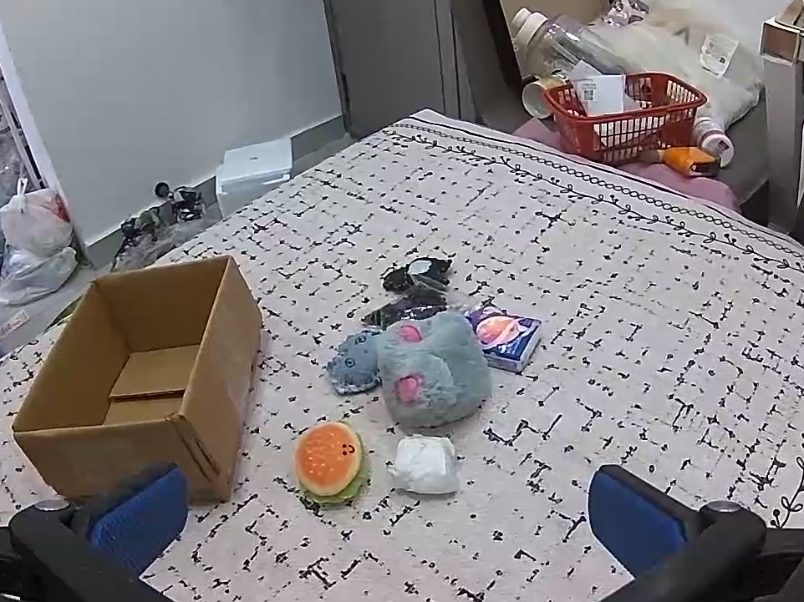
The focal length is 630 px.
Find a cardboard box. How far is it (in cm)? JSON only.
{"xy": [148, 375], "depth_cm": 55.6}
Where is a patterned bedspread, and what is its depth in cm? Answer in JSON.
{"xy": [704, 356], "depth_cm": 46.0}
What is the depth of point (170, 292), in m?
0.55
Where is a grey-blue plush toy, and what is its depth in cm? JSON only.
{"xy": [431, 364], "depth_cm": 41.7}
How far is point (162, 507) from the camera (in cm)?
11.2
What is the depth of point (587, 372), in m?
0.47
